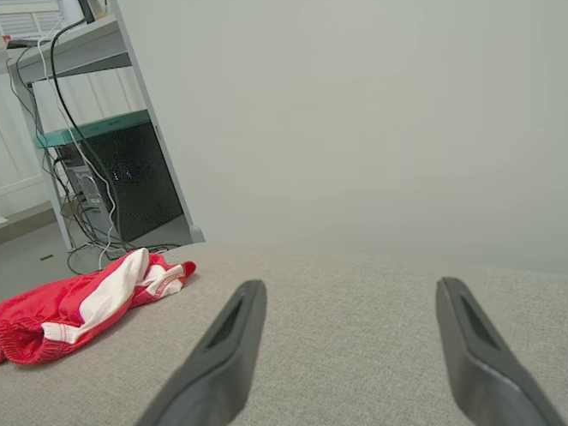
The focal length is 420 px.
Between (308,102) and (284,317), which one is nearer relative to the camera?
(284,317)

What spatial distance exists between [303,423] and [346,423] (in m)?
0.028

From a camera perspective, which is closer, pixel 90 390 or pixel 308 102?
pixel 90 390

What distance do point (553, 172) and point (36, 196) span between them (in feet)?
7.252

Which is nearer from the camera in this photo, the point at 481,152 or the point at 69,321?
the point at 69,321

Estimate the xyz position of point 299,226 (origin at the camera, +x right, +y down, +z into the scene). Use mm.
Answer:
(36, 31, 936)

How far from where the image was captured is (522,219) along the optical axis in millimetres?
619

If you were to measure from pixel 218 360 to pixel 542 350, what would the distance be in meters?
0.279

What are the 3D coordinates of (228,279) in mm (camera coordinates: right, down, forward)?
(-64, 78, 511)

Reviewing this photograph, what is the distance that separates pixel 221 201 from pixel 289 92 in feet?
1.208

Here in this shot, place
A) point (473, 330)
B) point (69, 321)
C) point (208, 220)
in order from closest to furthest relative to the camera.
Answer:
1. point (473, 330)
2. point (69, 321)
3. point (208, 220)

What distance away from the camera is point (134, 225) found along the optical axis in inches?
59.26

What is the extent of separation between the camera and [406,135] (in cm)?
69.2

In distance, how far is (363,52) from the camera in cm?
68.6

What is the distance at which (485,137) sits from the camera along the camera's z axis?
2.001 ft

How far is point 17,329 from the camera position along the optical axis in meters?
0.444

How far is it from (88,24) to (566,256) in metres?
1.171

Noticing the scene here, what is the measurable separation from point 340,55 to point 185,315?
502 mm

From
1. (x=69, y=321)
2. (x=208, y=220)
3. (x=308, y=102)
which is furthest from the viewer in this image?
(x=208, y=220)

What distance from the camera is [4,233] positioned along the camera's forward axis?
2063 millimetres

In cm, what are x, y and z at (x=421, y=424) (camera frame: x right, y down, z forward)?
(8.1, 12.5, 23.7)

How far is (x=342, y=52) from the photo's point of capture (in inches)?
27.96

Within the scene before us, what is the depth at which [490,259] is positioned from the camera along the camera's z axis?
67.5 centimetres
